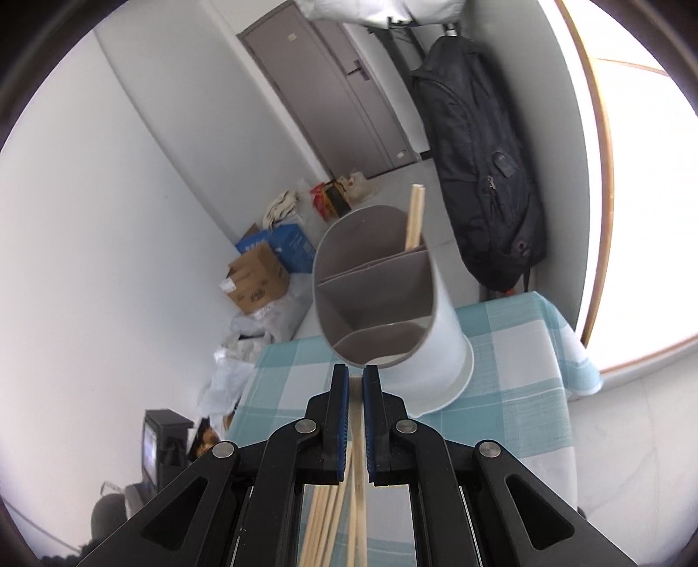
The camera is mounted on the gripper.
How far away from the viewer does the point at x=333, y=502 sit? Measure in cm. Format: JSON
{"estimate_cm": 21.8}

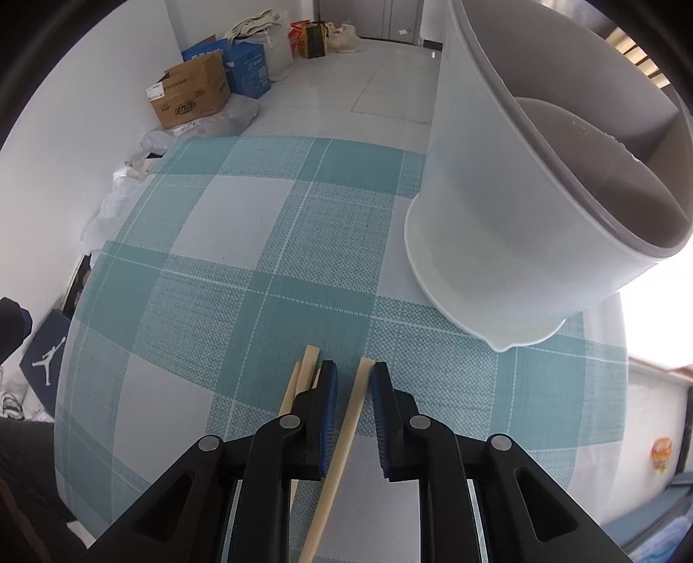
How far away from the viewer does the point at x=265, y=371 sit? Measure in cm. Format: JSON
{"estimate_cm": 12.0}

